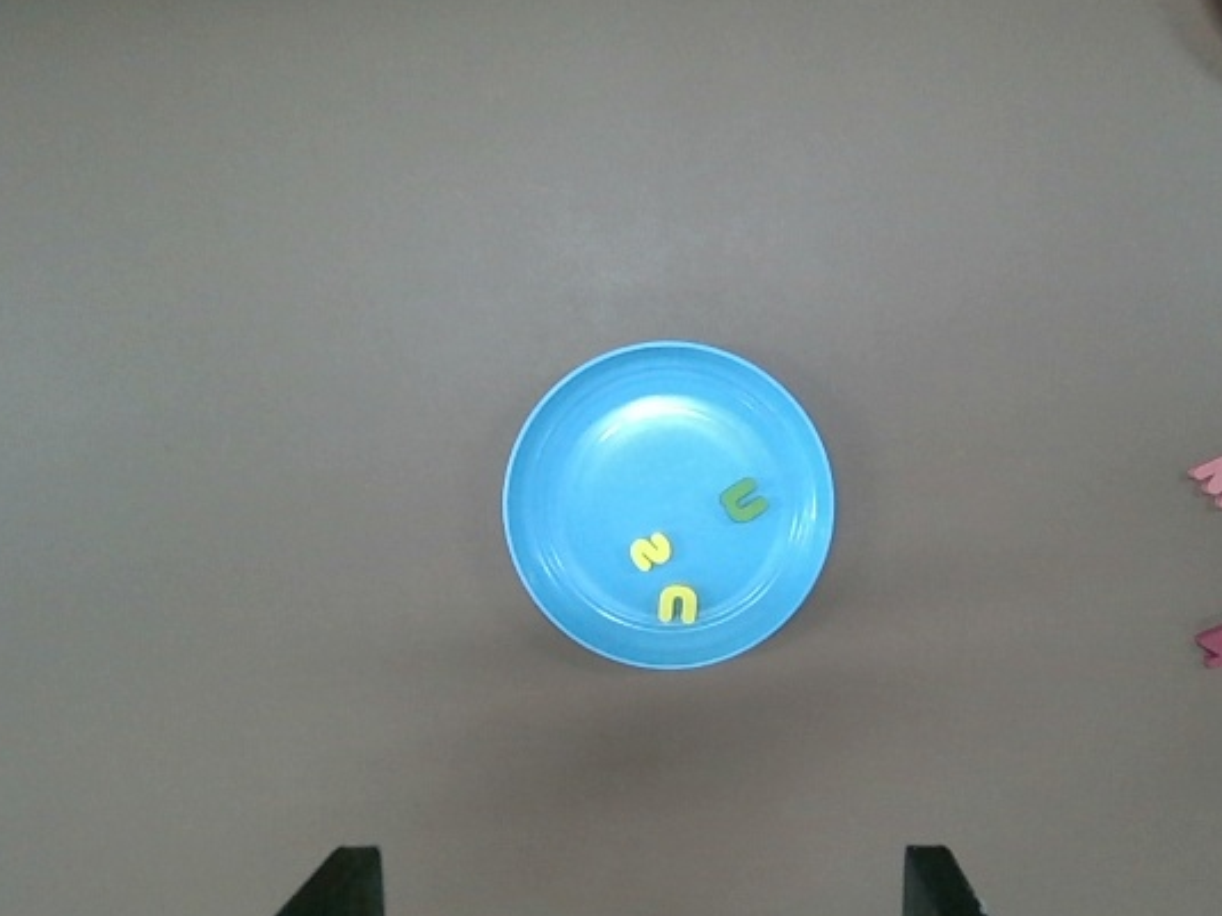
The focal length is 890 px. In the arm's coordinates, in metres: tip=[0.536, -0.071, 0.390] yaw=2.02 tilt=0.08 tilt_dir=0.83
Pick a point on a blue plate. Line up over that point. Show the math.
Blue plate: pixel (672, 496)
Where the gripper would land: (665, 528)
Offset right in the picture ≈ 0.005 m
Offset up in the picture ≈ 0.019 m
Picture right, in the arm's axes = (cos(yaw), sin(yaw)) = (cos(2.02), sin(2.02)) = (-0.434, 0.901)
Picture up, in the arm's axes = (-sin(yaw), cos(yaw)) = (-0.901, -0.434)
Move = offset right × picture right + offset up × picture up = 0.005 × (-0.434, 0.901) + 0.019 × (-0.901, -0.434) = (-0.019, -0.004) m
Goal = tip + move = (0.536, -0.071) + (-0.019, -0.004) = (0.517, -0.075) m
Length of the move = √((-0.019)² + (-0.004)²) = 0.019 m
Lined up before the move (within 0.02 m)? 0.019 < 0.02, so yes
